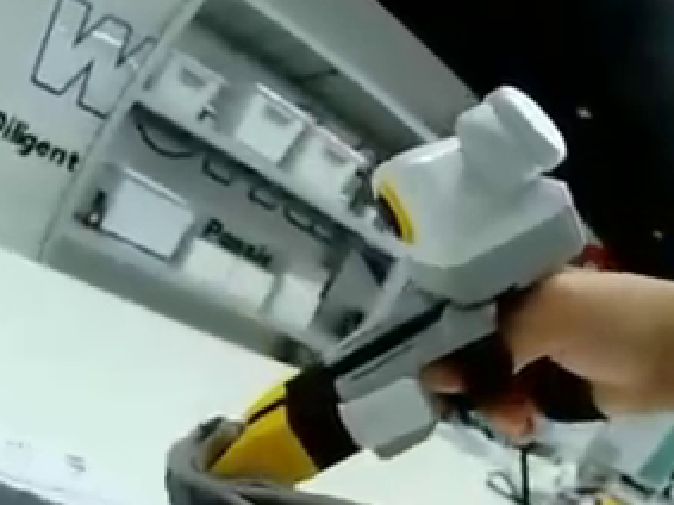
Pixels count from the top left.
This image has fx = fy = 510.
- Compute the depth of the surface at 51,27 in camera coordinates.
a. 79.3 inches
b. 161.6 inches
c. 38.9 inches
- a
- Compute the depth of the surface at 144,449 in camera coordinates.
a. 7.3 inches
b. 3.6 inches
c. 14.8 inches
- c
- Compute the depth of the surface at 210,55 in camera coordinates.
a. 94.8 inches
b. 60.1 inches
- a
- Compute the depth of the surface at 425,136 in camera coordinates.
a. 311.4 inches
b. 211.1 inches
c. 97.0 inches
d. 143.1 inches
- c
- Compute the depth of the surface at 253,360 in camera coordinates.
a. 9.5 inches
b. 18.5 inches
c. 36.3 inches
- c
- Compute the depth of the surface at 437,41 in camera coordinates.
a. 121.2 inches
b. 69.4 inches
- a
